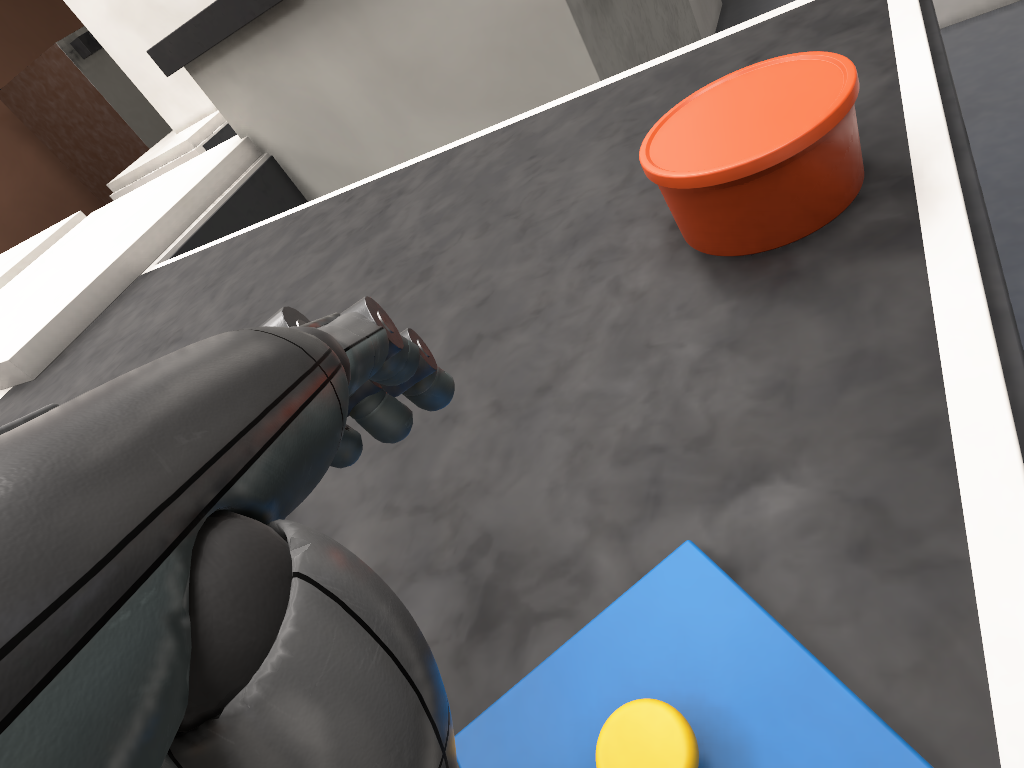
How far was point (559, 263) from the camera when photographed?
553 mm

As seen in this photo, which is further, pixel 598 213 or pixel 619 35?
pixel 619 35

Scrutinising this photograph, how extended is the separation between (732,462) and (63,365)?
115.2 cm

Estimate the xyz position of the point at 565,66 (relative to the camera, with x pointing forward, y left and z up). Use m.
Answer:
(1.249, -0.097, 0.577)

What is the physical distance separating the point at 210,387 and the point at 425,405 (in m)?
0.14

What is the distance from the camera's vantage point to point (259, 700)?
0.08 m

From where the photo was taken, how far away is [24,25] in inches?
209.77

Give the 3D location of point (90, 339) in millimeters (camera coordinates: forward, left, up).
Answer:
(1155, 708, 75)

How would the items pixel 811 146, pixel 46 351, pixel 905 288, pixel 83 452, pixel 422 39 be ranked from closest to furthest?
pixel 83 452 < pixel 905 288 < pixel 811 146 < pixel 46 351 < pixel 422 39

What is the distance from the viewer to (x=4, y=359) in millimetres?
1131

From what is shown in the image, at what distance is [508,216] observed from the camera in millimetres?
667

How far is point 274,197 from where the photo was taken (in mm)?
1589

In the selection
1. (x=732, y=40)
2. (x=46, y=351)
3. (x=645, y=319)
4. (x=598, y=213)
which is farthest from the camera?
(x=46, y=351)

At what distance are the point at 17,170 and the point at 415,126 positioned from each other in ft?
17.11

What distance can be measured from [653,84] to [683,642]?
2.031ft

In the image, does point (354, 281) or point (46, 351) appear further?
point (46, 351)

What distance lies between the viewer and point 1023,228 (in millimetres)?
1594

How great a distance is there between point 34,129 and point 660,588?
6143 millimetres

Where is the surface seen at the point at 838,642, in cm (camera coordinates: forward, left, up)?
(25.2, -12.0, -9.5)

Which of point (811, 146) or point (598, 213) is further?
point (598, 213)

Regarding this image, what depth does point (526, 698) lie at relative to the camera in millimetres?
289

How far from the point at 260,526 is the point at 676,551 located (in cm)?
24.4

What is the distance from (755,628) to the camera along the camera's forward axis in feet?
0.86
